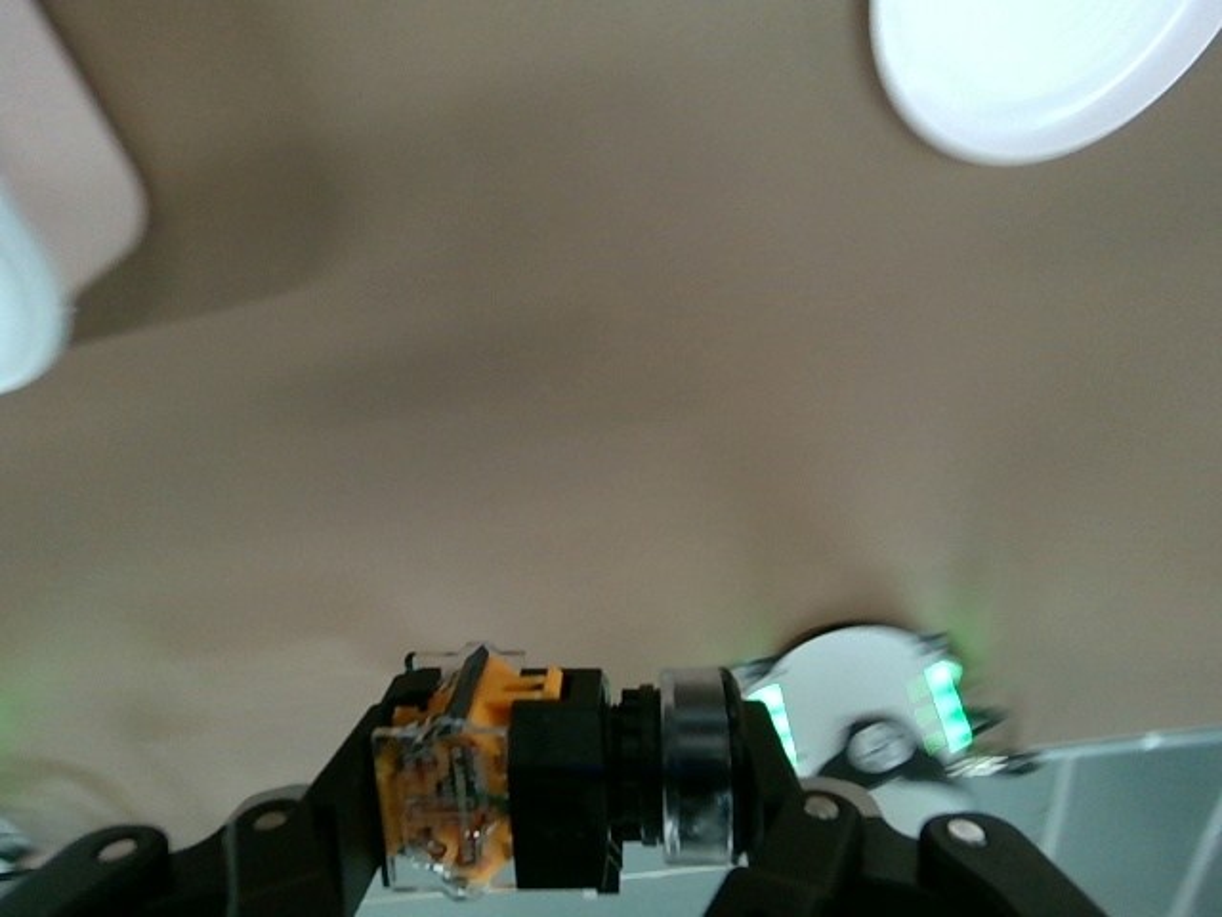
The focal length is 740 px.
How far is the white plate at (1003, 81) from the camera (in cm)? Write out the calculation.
Real size ≈ 15.5 cm
Edges: (883, 82), (1175, 82)
Apparent size = 1175 - 883 = 292 px
Depth = focal length · real size / apparent size = 740 · 15.5 / 292 = 39.3 cm
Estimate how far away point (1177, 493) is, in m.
0.567
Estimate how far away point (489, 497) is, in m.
0.573
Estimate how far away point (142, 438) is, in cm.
54.3
